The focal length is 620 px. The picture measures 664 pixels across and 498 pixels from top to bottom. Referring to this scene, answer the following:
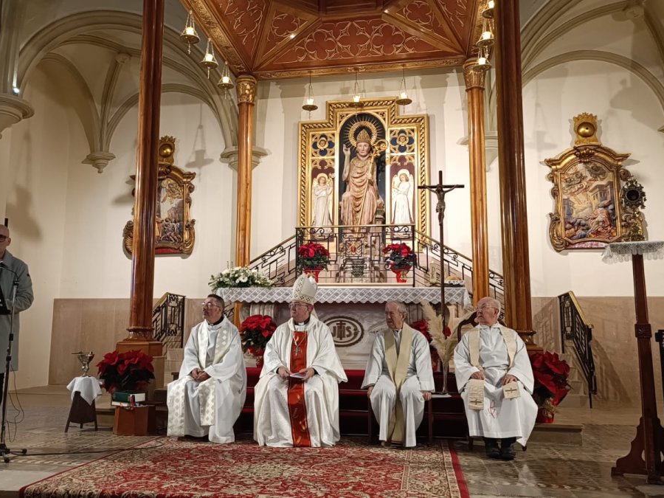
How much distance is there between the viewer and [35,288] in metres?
11.2

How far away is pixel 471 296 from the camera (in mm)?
10217

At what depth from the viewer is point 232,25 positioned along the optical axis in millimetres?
9791

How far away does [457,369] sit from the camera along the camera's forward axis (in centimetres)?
543

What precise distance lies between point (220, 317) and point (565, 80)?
8258 mm

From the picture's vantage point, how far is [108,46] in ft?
37.5

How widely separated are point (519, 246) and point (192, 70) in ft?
25.5

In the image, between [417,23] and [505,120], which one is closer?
[505,120]

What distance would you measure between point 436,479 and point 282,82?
29.7 ft

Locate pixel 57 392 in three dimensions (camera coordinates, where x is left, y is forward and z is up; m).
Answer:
(4.64, 10.19, -2.43)

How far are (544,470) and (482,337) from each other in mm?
1315

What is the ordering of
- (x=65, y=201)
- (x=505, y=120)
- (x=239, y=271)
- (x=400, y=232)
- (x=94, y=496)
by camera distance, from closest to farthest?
(x=94, y=496) < (x=505, y=120) < (x=239, y=271) < (x=400, y=232) < (x=65, y=201)

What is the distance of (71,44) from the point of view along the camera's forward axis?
1111cm

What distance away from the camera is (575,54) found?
1115 cm

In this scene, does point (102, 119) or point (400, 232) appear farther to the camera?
point (102, 119)

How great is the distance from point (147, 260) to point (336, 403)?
2.70 meters

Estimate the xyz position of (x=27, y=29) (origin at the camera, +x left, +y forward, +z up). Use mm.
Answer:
(4796, 9497, 3455)

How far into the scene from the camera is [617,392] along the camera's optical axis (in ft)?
32.8

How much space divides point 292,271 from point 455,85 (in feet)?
14.6

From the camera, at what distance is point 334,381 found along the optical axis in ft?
18.8

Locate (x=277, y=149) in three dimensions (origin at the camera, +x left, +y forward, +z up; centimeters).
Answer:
(104, 1158, 187)

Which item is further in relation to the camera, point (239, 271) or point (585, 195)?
point (585, 195)

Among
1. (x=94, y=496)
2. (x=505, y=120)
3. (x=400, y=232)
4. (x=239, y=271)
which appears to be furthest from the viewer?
(x=400, y=232)
